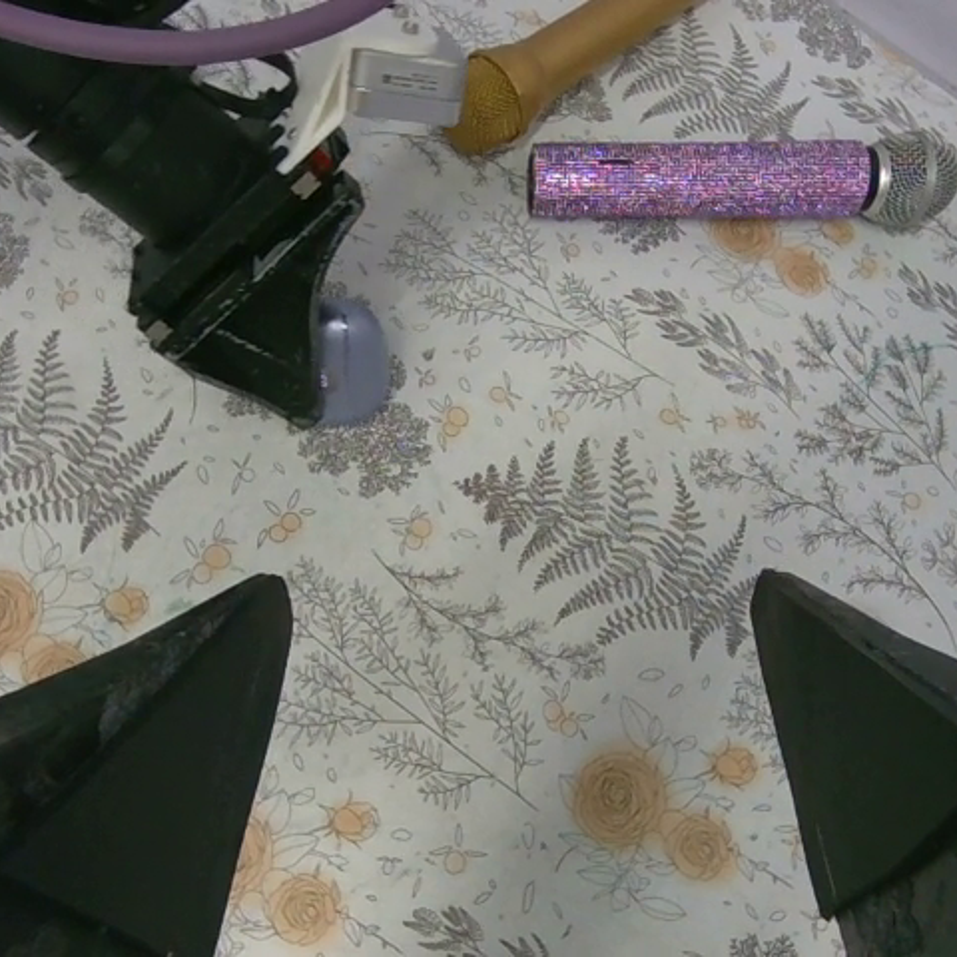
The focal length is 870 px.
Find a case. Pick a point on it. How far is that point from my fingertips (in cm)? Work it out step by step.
Where the fingertips would meet: at (519, 594), depth ≈ 14.9 cm
Case: at (351, 385), depth ≈ 39.6 cm
Ahead = object depth - fingertip depth = 39.6 - 14.9 = 24.7 cm
Right of the fingertips ≈ -7.8 cm
Down from the fingertips ≈ -6.5 cm
Total distance = √(ahead² + right² + down²) = √(24.7² + (-7.8)² + (-6.5)²) = 26.7 cm
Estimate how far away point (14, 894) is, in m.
0.071
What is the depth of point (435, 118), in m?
0.317
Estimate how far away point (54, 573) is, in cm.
38.6
